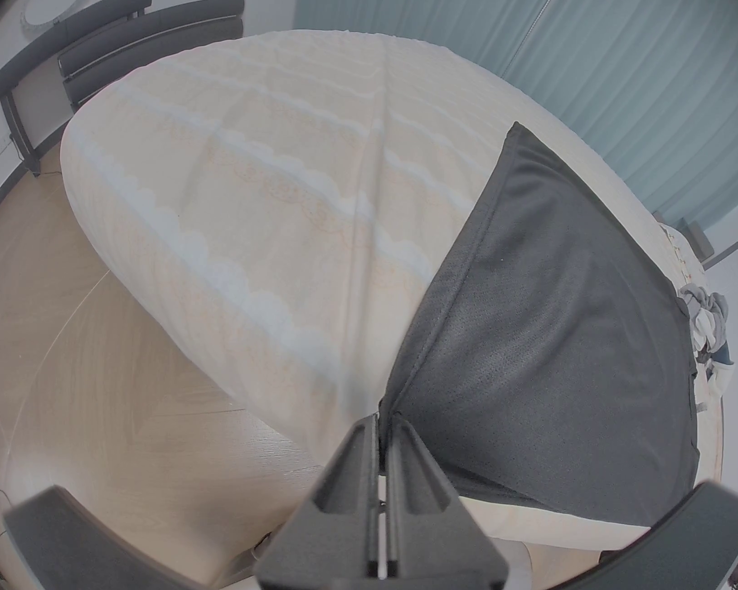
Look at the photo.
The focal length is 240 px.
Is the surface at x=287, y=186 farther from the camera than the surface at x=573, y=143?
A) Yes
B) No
B
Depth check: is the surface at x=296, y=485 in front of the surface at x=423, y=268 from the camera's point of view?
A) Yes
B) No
B
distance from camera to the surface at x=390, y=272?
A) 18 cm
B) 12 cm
B
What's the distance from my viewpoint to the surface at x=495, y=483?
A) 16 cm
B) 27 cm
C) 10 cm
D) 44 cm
C
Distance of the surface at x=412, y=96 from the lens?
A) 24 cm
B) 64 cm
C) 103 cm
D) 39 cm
A
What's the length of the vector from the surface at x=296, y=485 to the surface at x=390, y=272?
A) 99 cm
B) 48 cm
B
